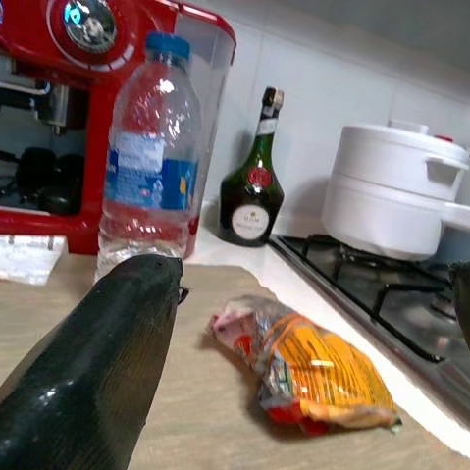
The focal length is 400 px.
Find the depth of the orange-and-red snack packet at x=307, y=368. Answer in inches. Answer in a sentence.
From where the picture was taken, the orange-and-red snack packet at x=307, y=368 is about 9.1 inches away.
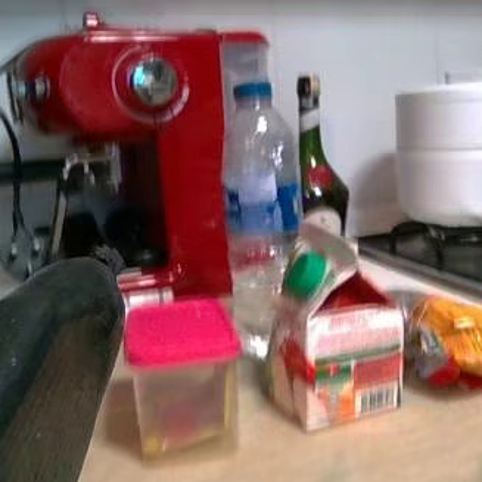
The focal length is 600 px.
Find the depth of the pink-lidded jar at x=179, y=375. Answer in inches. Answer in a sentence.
From where the picture was taken, the pink-lidded jar at x=179, y=375 is about 12.9 inches away.
